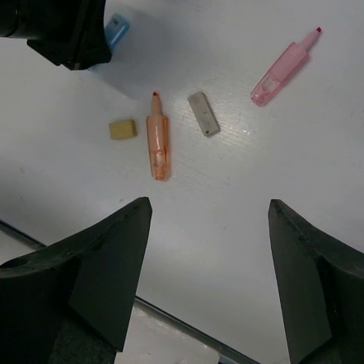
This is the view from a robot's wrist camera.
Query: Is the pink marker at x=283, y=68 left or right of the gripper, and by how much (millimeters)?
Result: right 79
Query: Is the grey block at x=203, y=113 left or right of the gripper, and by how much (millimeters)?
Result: left 16
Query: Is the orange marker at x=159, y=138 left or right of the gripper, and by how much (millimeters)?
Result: left 73
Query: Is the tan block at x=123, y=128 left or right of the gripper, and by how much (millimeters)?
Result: left 124
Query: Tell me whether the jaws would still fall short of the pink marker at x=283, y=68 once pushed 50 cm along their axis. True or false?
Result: false
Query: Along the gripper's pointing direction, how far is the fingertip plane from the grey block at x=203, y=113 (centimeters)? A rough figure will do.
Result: 23
